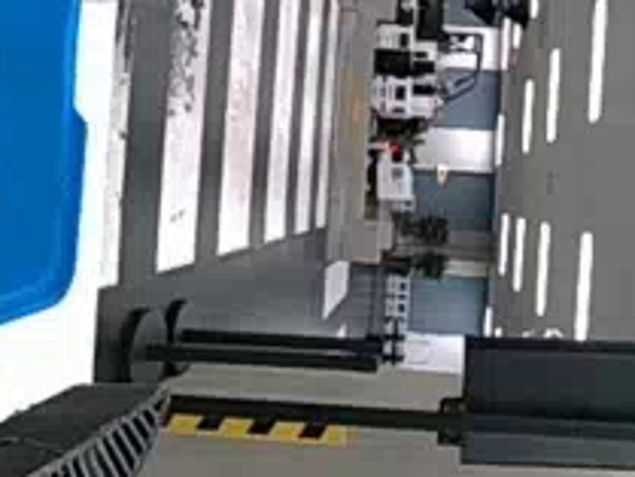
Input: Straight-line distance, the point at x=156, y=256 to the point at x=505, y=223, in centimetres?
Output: about 853.7 centimetres
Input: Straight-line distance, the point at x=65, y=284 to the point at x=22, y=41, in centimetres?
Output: about 14.8 centimetres
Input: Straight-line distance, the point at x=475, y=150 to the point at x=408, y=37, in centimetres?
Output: about 322.0 centimetres
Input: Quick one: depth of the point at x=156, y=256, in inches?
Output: about 97.5 inches
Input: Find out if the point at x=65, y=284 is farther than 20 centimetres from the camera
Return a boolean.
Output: true
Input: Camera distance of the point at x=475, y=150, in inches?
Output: about 417.1 inches
